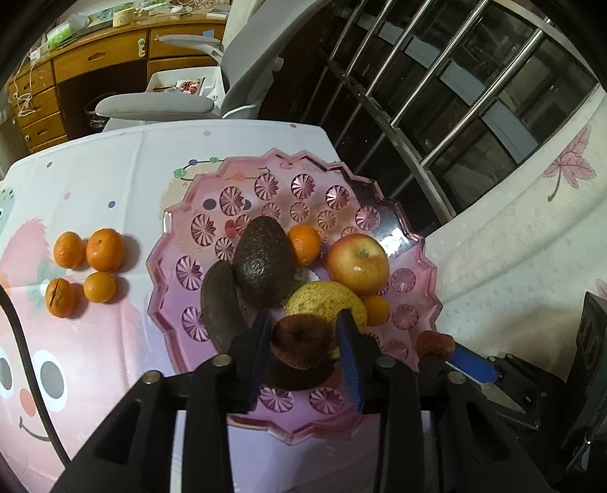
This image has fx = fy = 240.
greater camera distance (the dark curved banana seen at (219, 308), the grey chair seen at (166, 104)): The grey chair.
d(the apple seen at (358, 263), point (163, 187)): 10 in.
real distance the dark brown round fruit seen at (302, 340) to the spotted yellow pear seen at (321, 300): 3 in.
depth offset the apple seen at (358, 263) relative to the dark brown round fruit seen at (302, 340): 4 in.
estimated 3D distance, the avocado seen at (263, 261) to the dark curved banana seen at (219, 308): 2 in.
the spotted yellow pear seen at (321, 300) depth: 7 in.
